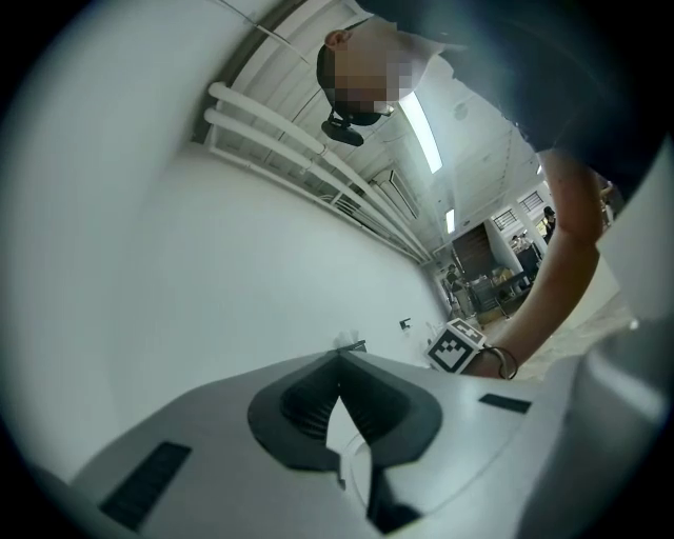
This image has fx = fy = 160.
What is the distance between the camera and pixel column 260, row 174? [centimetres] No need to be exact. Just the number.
135
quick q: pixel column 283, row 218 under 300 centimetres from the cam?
Yep.
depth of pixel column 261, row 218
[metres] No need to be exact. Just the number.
1.06
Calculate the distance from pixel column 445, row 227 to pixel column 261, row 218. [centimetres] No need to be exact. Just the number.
462
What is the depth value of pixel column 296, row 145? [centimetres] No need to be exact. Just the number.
148
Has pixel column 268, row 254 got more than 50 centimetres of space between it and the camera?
Yep.
